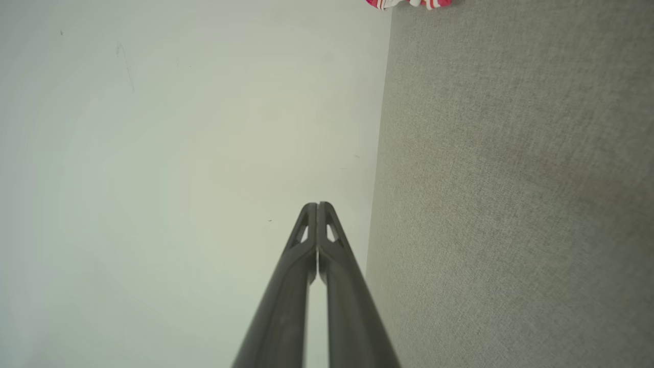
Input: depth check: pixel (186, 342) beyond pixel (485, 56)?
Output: Yes.
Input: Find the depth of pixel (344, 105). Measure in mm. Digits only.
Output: 568
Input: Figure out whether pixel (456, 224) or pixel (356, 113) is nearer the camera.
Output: pixel (456, 224)
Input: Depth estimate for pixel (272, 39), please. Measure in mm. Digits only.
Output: 504
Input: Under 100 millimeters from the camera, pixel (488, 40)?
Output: No.
